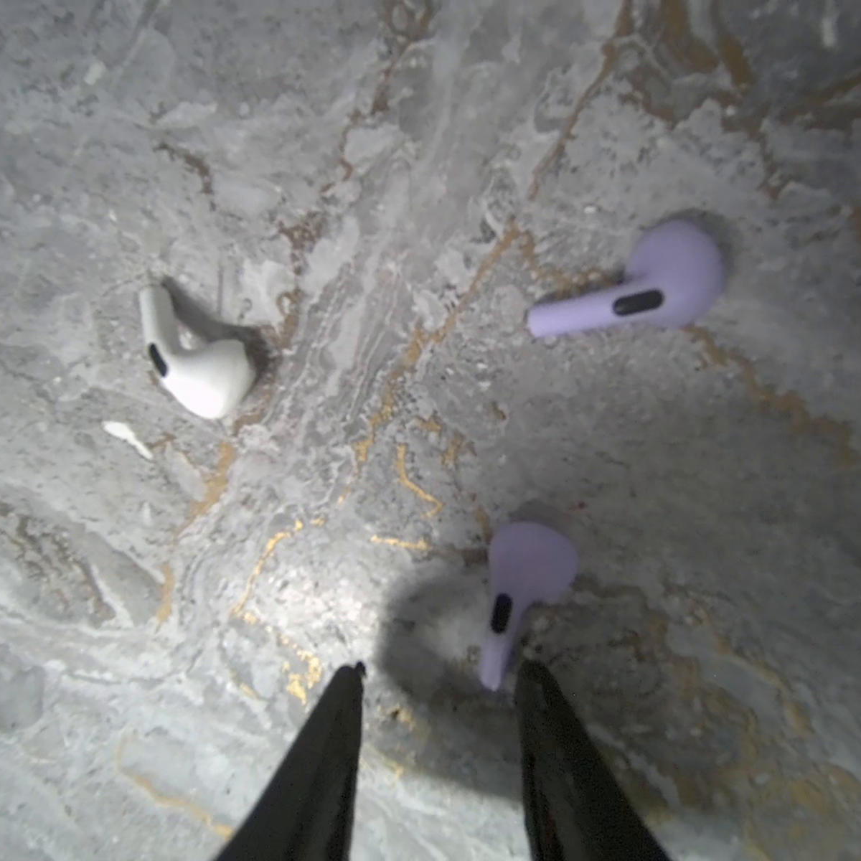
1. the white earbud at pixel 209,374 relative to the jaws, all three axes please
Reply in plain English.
Looks like 0.045 metres to the left, 0.051 metres up and 0.029 metres forward.
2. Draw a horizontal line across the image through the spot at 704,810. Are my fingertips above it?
Yes.
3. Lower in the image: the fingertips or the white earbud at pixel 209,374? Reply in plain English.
The fingertips are lower in the image.
